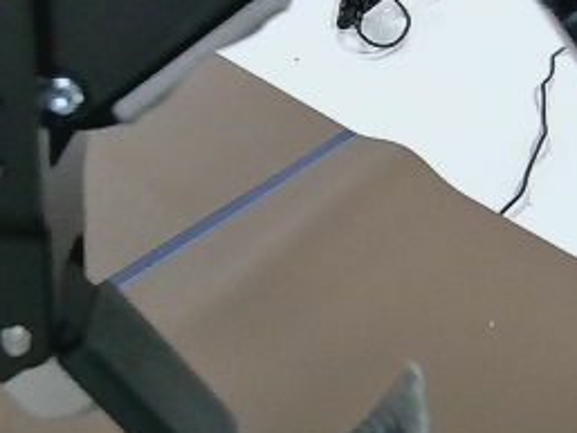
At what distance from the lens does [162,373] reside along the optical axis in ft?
0.594

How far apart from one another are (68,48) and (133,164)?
0.609 meters

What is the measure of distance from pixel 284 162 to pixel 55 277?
603mm

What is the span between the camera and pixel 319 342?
2.062ft

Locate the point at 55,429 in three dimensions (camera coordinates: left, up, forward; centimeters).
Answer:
(12.8, -11.7, 56.6)

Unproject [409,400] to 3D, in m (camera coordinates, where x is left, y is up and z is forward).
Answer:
(-0.019, -0.028, 0.158)

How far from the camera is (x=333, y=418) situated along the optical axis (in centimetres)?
58.6

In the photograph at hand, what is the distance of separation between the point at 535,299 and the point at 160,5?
560 millimetres

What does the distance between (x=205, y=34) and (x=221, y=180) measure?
595mm

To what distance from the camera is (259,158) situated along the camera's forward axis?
0.764 m

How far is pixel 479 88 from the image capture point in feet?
3.413

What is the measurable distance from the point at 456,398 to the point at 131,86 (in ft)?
1.588

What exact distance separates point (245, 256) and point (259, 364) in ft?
0.307

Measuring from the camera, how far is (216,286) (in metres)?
0.660

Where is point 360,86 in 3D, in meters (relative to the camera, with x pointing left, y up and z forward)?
(-0.071, 0.129, 1.026)

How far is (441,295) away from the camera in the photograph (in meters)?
0.665

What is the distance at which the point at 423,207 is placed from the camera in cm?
73.1

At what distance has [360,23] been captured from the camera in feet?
3.664
